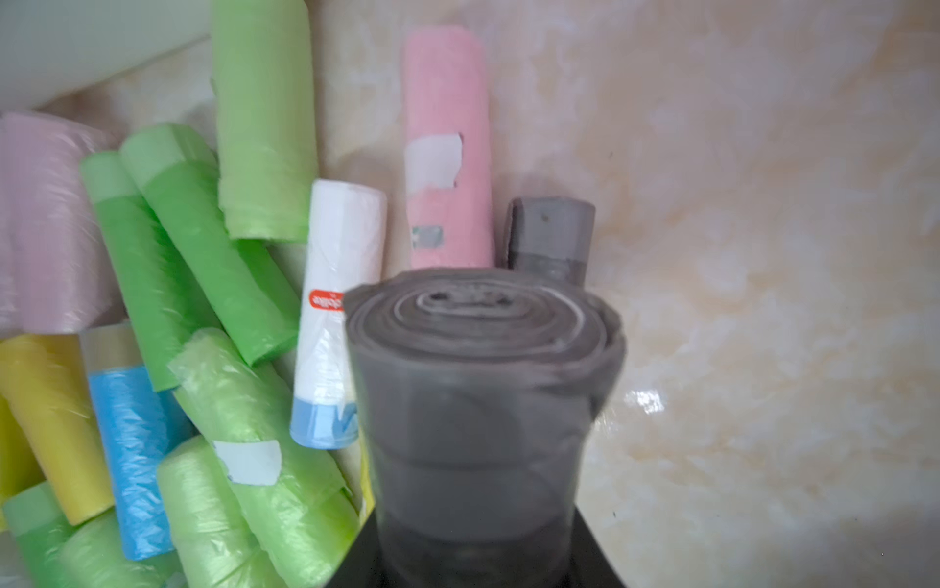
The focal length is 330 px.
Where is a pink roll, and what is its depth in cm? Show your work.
Position in the image: (442, 92)
Edge pixels: (405, 148), (490, 145)
Size in the image = sqrt((490 - 405)**2 + (148 - 145)**2) = 85 px
Actual size ~ 4.3 cm
Distance = focal length * actual size / size in the image = 330 * 4.3 / 85 = 16.7 cm
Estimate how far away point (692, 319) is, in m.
0.20
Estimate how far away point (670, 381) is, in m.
0.20
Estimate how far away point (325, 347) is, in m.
0.19
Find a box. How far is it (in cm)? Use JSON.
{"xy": [75, 45], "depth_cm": 20.8}
